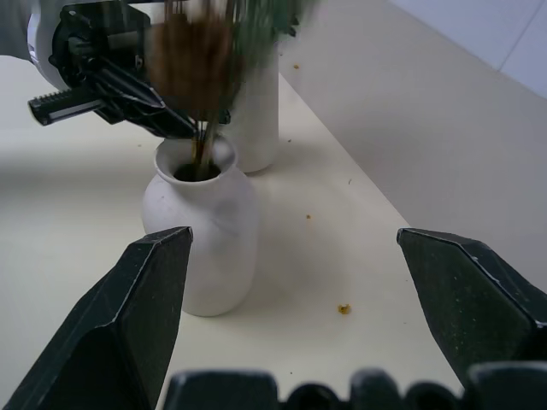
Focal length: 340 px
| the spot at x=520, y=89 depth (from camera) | 0.478 meters |
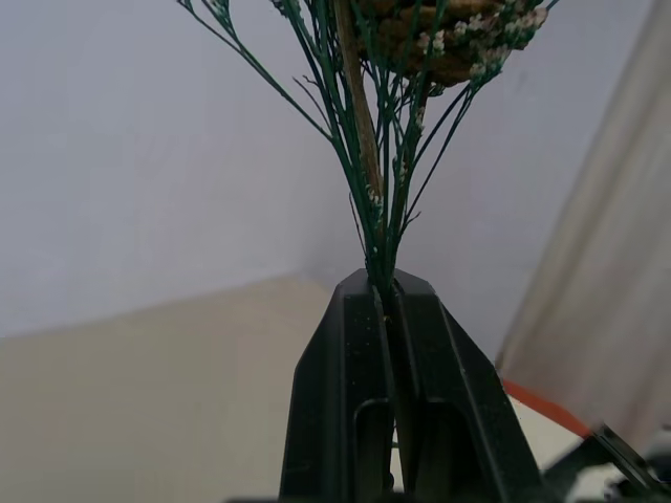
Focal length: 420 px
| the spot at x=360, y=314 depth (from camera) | 0.075 meters |
